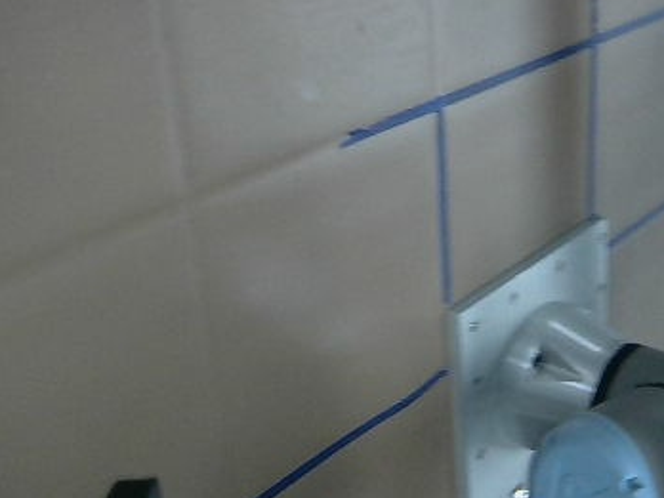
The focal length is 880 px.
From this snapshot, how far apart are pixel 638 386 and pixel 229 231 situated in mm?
404

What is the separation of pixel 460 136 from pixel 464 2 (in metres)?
0.112

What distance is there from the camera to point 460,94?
723 mm

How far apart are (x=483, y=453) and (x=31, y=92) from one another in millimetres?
582

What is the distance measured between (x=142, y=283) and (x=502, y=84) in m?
0.376

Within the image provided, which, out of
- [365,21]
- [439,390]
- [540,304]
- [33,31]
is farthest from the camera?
[540,304]

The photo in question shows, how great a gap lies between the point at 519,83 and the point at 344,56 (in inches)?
8.89

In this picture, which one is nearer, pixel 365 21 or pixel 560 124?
pixel 365 21

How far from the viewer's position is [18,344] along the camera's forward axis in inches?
19.92

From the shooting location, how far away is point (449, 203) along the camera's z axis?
750 mm

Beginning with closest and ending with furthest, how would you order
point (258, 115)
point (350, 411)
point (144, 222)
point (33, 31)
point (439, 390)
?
point (33, 31)
point (144, 222)
point (258, 115)
point (350, 411)
point (439, 390)

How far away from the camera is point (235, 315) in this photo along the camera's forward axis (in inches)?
24.16

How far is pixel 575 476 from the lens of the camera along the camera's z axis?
2.165ft

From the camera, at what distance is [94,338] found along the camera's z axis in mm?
539

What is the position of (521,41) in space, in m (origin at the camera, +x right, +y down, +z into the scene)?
(0.169, -0.184, 0.765)

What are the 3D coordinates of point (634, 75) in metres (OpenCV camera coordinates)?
(0.325, -0.186, 0.923)

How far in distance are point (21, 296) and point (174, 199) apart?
0.349 feet

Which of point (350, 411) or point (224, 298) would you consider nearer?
point (224, 298)

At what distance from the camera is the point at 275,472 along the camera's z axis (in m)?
0.684

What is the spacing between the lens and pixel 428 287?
0.761m

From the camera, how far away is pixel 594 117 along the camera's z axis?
88.3 centimetres

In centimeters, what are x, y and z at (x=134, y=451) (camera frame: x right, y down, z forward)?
(-12.6, 12.8, 58.4)

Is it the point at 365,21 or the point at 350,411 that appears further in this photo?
the point at 350,411
